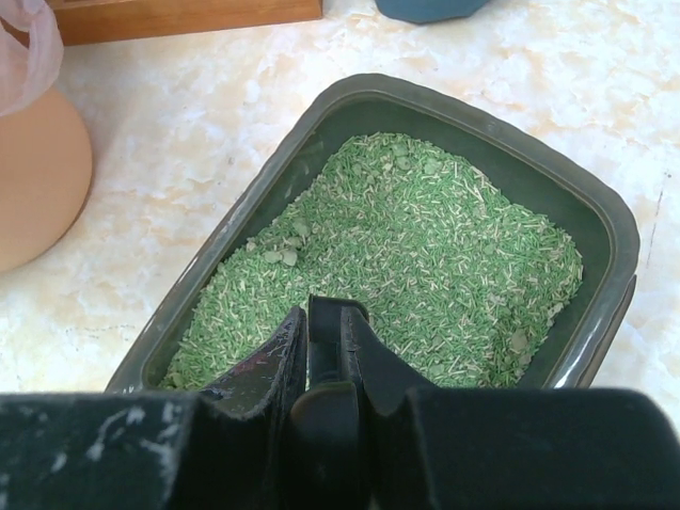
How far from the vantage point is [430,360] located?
0.967ft

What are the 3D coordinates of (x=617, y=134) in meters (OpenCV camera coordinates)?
(0.236, -0.102, 0.353)

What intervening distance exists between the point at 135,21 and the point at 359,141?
0.278m

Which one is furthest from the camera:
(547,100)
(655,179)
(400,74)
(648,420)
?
(400,74)

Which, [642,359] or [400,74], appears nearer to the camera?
[642,359]

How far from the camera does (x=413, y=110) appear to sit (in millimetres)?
269

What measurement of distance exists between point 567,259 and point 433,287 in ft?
0.327

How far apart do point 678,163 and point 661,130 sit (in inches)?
1.25

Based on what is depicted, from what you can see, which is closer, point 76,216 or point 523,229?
point 523,229

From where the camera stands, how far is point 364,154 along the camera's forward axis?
0.359 m

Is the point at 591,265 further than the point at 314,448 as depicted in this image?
Yes

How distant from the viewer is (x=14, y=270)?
0.403m

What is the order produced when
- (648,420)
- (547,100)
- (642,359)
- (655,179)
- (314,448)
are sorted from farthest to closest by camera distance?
(547,100), (655,179), (642,359), (314,448), (648,420)

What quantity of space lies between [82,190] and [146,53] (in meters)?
0.164

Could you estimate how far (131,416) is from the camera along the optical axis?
0.033 meters

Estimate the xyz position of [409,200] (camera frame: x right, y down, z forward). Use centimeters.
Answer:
(5.8, -4.6, 35.1)

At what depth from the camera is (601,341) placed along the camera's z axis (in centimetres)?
22.9

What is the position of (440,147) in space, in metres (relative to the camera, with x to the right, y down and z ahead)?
(0.080, -0.086, 0.334)

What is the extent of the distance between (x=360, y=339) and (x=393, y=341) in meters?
0.189

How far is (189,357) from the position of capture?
1.039 ft

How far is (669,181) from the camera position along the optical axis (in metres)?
0.338

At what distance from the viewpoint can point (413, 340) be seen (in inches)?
11.69

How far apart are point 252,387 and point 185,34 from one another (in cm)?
47.4
